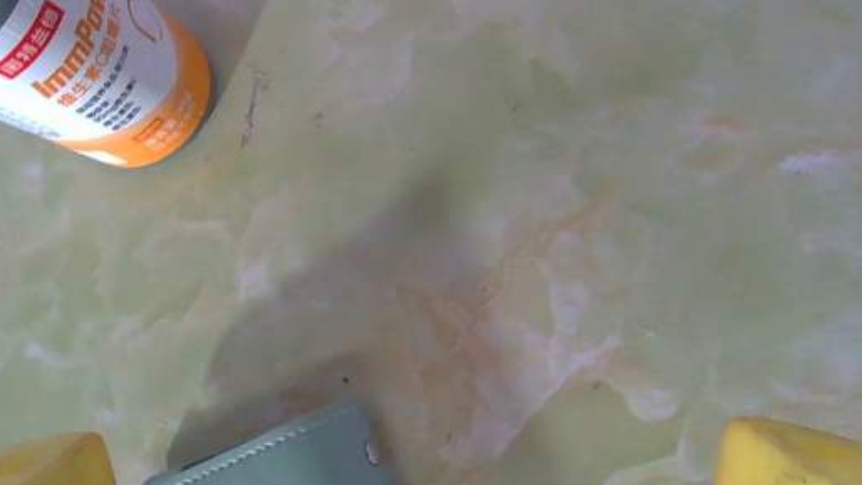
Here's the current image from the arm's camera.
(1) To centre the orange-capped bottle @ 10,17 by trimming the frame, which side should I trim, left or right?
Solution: right
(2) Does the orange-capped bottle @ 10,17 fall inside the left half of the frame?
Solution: yes
